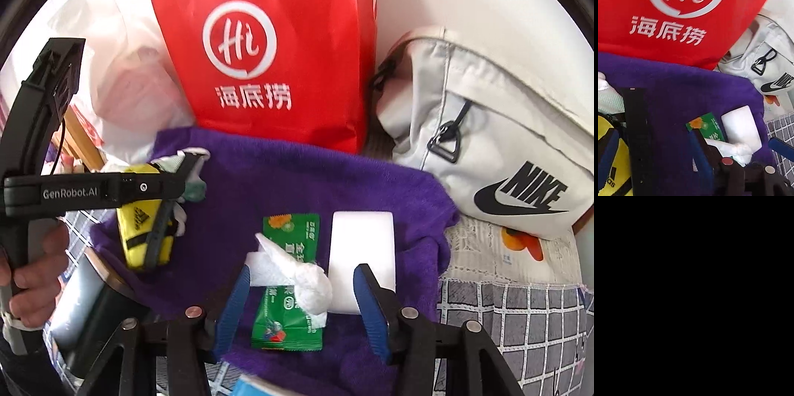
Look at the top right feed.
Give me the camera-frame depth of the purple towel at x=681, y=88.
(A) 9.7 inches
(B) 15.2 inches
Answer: (A) 9.7 inches
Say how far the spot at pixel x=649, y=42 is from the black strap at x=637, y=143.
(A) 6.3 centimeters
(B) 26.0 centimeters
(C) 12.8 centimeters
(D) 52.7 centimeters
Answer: (C) 12.8 centimeters
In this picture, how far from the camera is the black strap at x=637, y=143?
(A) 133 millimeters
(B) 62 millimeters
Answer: (A) 133 millimeters
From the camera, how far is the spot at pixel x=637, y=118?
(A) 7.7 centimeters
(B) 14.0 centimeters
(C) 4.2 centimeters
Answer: (B) 14.0 centimeters
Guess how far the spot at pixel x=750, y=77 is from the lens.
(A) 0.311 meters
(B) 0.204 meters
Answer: (A) 0.311 meters
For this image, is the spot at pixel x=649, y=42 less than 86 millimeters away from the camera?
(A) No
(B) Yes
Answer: (A) No
